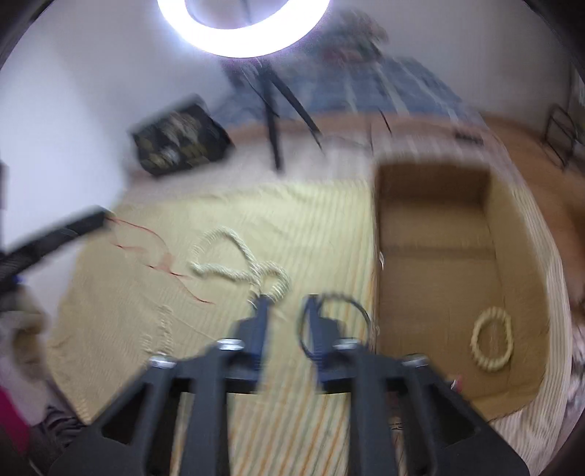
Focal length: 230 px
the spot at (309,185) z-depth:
31 cm
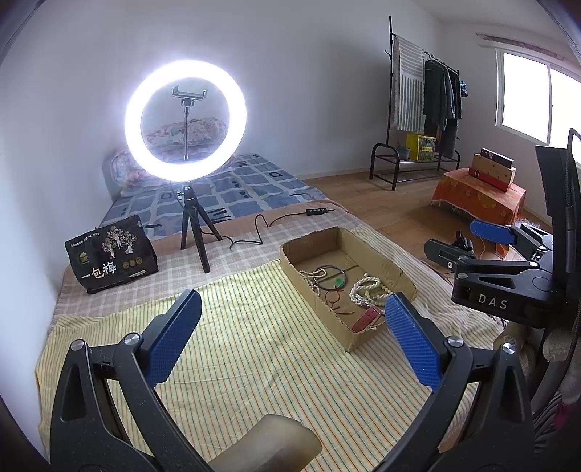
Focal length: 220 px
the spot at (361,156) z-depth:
217 cm
